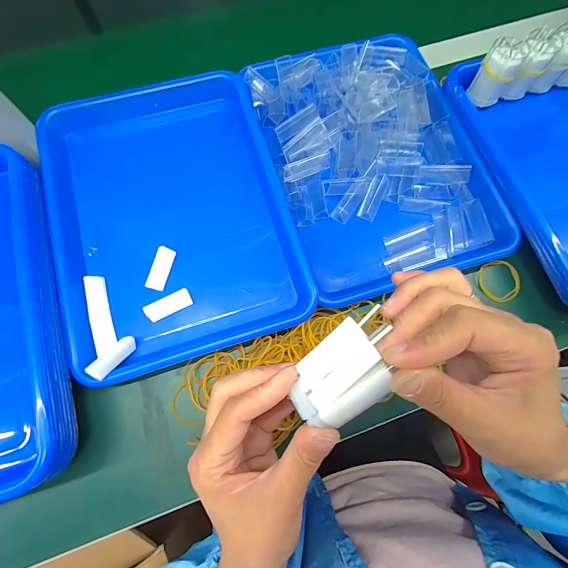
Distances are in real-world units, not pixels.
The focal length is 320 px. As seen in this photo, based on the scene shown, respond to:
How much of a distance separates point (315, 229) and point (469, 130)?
219mm

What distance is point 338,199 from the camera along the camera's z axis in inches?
14.75

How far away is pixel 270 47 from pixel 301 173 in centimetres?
98.6

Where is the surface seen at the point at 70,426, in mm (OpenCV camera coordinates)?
(-186, 124, 275)

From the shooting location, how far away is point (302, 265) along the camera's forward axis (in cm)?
32.5

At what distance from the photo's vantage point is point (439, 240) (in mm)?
359

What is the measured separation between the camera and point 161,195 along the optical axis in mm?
409

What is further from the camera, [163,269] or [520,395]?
[163,269]

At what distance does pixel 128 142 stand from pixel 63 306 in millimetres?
229

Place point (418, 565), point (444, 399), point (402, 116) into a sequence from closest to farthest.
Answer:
point (444, 399) → point (418, 565) → point (402, 116)

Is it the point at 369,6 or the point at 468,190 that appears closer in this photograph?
the point at 468,190

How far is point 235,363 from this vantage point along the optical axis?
314 mm

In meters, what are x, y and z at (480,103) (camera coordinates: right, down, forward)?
(0.249, -0.229, 0.401)

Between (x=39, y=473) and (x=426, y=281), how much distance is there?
318 mm

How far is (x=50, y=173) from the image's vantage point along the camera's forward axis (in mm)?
352

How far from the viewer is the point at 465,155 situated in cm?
37.9

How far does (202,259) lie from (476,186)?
0.329 metres

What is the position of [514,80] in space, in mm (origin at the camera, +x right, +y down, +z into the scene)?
(276, -244, 379)

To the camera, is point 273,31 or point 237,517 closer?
point 237,517

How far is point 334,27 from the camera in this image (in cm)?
165.0

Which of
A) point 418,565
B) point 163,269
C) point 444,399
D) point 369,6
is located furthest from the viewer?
point 369,6

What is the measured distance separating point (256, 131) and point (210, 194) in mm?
95

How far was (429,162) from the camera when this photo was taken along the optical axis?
1.307 ft
